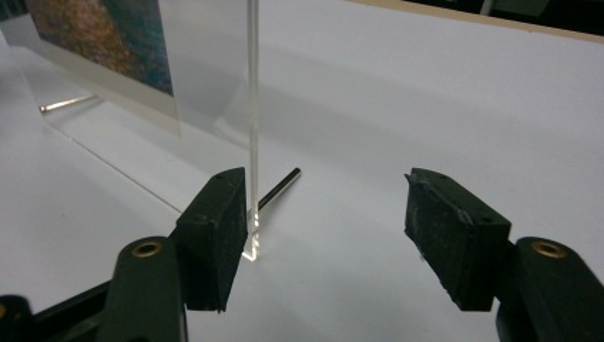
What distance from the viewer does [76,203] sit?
20.7cm

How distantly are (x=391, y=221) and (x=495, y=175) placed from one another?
8.4 centimetres

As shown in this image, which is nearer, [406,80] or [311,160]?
[311,160]

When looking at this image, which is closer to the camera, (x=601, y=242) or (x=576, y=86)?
(x=601, y=242)

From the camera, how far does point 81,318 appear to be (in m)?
0.062

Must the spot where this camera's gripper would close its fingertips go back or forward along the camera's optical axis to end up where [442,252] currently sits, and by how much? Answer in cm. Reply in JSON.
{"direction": "back", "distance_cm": 3.1}

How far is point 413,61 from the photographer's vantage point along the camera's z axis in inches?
12.53

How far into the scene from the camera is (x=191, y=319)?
0.499 ft

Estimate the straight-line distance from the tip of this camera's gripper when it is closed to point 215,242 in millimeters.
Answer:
51

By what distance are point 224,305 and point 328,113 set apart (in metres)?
0.210

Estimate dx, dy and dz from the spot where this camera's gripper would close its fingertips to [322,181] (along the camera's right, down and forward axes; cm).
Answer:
(0.6, 0.1, 10.0)

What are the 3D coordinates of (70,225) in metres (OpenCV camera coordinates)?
(-0.146, 0.035, 0.195)

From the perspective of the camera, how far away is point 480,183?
20.5cm

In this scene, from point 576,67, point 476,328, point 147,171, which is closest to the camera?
point 476,328

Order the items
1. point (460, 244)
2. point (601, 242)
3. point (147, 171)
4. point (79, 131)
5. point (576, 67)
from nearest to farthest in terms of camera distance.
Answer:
point (460, 244) → point (601, 242) → point (147, 171) → point (79, 131) → point (576, 67)

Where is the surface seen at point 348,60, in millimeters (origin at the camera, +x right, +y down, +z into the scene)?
(50, -116, 327)

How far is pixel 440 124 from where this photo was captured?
0.249 meters

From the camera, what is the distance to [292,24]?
40.0 cm

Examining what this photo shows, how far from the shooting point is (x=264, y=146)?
24.0cm

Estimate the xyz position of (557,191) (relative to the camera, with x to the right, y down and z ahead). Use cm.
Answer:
(16.5, 1.4, 19.8)

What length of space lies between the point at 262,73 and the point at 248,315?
238 millimetres

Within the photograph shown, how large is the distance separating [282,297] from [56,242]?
14.3 centimetres

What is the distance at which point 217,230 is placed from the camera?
0.071m

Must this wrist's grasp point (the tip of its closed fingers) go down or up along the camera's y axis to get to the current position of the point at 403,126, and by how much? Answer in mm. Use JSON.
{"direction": "up", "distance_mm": 42}

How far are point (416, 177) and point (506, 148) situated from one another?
0.576 feet

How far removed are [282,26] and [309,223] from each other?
11.98 inches

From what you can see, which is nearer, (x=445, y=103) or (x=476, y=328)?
(x=476, y=328)
